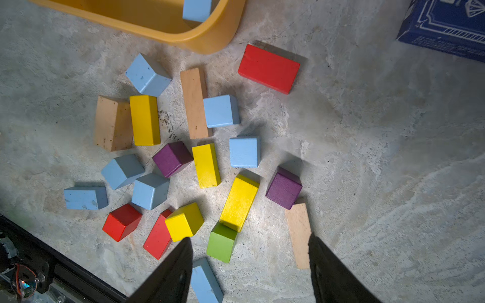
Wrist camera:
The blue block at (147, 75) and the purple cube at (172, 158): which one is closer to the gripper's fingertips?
purple cube
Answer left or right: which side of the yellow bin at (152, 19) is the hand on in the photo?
right
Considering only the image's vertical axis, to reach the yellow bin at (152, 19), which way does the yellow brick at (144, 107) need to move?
up
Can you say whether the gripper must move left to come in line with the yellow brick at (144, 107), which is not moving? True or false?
true
